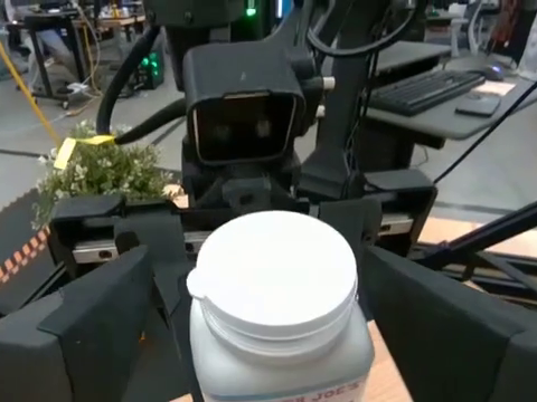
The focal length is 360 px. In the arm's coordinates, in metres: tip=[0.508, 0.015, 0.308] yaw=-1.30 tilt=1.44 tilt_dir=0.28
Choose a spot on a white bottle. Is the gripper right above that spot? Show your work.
White bottle: at (282, 346)
Going straight down, the gripper lands at: (255, 267)
Error right in the picture ≈ 0.004 m
Error up in the picture ≈ -0.032 m
Picture right, in the arm's axes = (cos(yaw), sin(yaw)) = (cos(-1.30), sin(-1.30)) = (0.267, -0.964)
Picture up, in the arm's axes = (-sin(yaw), cos(yaw)) = (0.964, 0.267)
Move = error right × picture right + error up × picture up = 0.004 × (0.267, -0.964) + (-0.032) × (0.964, 0.267) = (-0.030, -0.012) m
Goal = tip + move = (0.508, 0.015) + (-0.030, -0.012) = (0.478, 0.003) m
Distance to move = √((-0.030)² + (-0.012)²) = 0.032 m
Lined up (within 0.02 m)? 0.032 ≥ 0.02, so no
